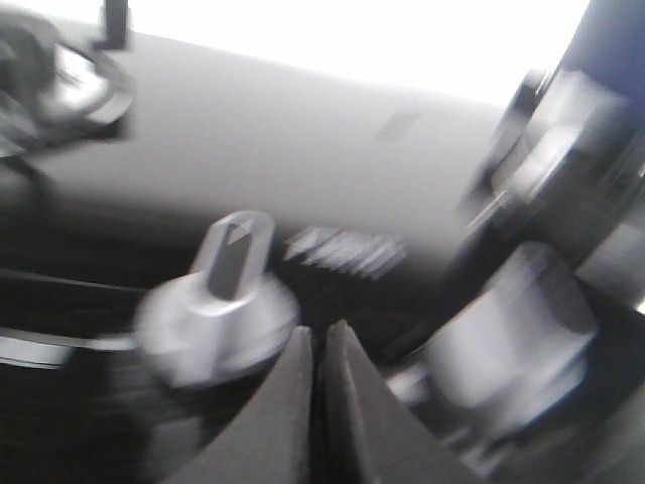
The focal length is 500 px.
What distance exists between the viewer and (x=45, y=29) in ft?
0.915

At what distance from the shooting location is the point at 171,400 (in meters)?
0.153

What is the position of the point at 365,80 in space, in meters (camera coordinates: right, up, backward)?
(0.044, 0.147, -0.518)

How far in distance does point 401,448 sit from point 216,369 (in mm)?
86

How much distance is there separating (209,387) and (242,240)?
1.81 inches

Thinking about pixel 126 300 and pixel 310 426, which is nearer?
pixel 310 426

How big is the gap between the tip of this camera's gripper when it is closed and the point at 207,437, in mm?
54

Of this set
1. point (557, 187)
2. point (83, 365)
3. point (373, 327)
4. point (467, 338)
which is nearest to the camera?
point (83, 365)

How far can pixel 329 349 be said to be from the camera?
10.1cm

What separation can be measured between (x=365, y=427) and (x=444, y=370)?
10.9cm

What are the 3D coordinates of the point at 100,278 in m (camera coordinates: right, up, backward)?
(-0.083, -0.021, -0.187)

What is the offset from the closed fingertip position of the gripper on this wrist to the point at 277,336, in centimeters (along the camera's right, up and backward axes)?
(-1.5, -0.5, -4.8)

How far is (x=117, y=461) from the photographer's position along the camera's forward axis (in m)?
0.134

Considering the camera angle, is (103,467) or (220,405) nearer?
(103,467)

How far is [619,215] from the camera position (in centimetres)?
30.6

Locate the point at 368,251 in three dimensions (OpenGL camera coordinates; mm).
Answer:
(23, -15, -253)

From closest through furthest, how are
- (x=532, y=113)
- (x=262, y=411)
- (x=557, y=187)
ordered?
1. (x=262, y=411)
2. (x=557, y=187)
3. (x=532, y=113)

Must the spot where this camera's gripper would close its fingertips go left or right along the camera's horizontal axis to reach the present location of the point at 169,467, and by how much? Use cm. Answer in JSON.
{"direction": "left", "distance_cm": 4.1}

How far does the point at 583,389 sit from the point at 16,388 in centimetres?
20.9

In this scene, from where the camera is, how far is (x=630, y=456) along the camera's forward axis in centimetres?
18.6

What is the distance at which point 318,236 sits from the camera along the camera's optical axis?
0.253 m

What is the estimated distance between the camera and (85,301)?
0.176 m

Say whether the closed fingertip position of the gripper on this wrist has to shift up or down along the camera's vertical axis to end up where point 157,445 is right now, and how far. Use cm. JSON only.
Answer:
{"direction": "down", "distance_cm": 3.0}

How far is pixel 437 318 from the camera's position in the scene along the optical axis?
0.225 metres

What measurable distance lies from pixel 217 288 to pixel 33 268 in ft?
0.287

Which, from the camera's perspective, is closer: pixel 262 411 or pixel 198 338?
pixel 262 411
